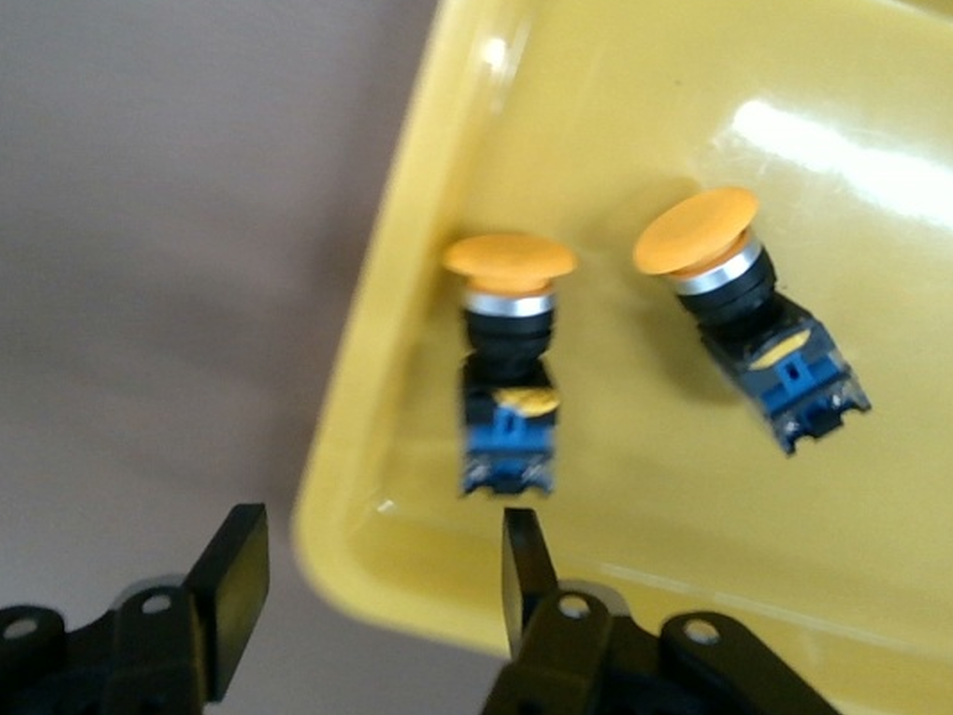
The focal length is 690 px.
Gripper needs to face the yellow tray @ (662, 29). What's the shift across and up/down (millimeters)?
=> right by 81, up by 133
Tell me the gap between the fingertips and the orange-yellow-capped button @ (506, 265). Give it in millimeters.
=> 83
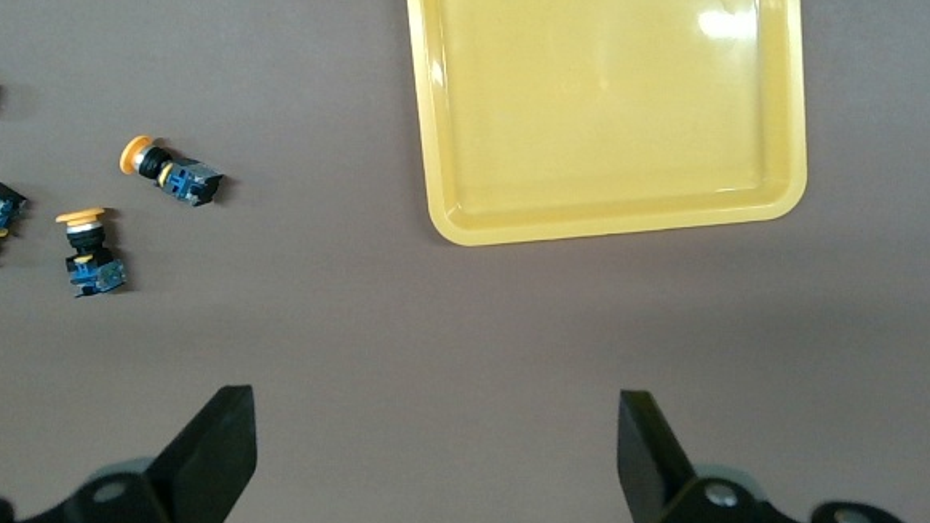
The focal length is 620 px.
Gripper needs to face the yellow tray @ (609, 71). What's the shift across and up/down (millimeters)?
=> right by 129, up by 110
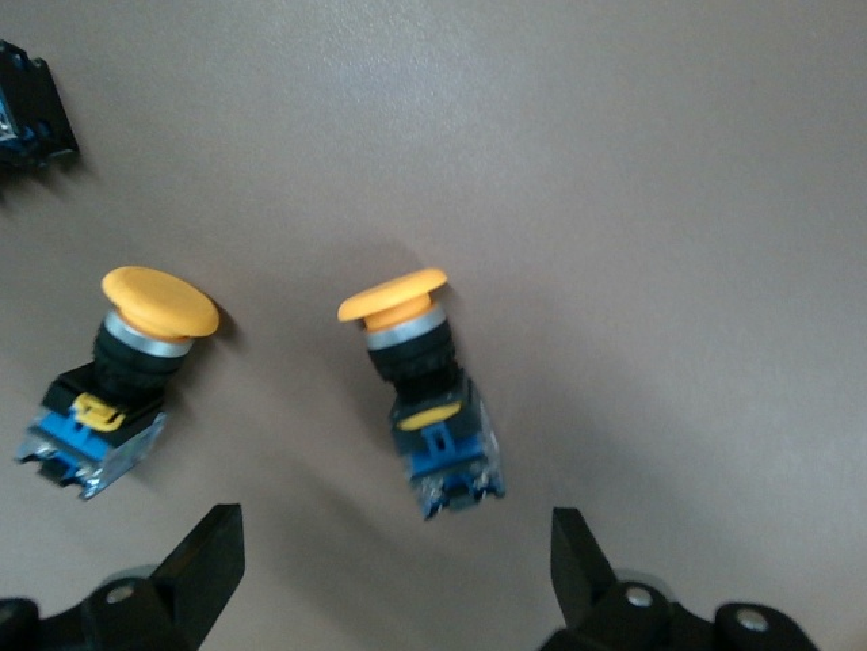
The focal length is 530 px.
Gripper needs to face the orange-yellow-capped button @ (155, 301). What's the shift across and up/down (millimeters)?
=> left by 81, up by 67
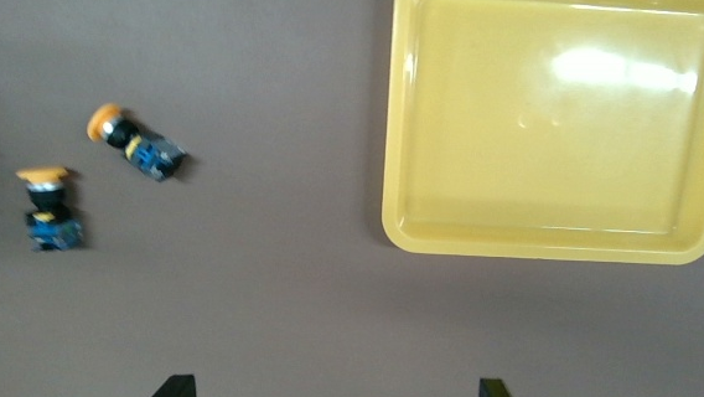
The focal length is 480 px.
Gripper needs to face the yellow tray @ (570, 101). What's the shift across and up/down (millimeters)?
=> right by 205, up by 133
